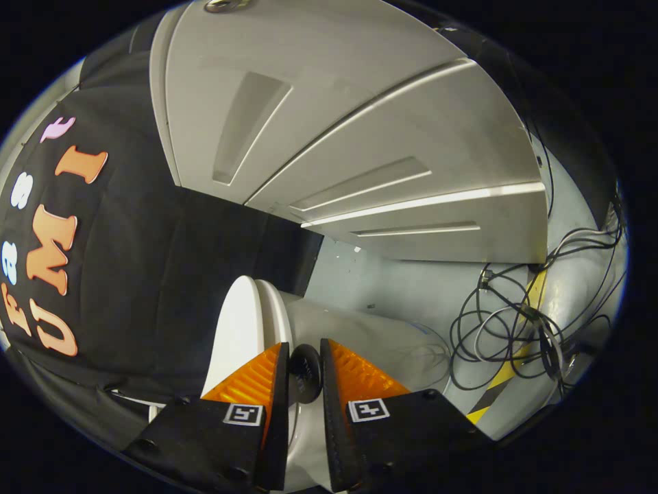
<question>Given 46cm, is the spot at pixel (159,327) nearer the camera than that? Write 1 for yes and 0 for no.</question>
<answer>0</answer>
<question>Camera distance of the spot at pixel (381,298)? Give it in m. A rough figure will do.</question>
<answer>0.67m or so.</answer>
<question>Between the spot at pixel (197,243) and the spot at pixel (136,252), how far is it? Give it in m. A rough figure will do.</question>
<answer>roughly 0.29m</answer>
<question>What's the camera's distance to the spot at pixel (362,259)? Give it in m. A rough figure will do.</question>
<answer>It's about 0.78m away.</answer>
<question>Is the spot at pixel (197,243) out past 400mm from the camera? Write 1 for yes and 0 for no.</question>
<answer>1</answer>
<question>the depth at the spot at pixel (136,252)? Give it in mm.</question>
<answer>Around 676mm.</answer>
